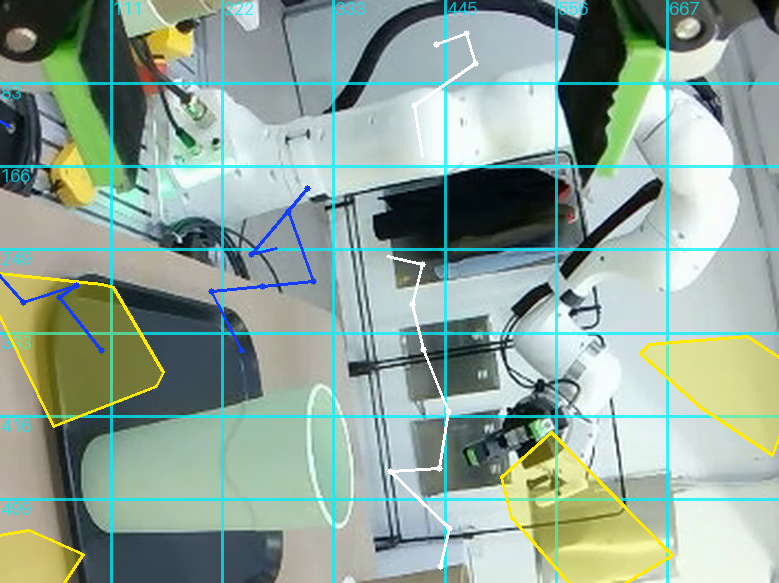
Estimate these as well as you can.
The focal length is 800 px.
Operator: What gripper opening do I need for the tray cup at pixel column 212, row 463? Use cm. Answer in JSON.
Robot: {"result_cm": 7.2}
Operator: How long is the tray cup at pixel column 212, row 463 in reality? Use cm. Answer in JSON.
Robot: {"result_cm": 17.4}
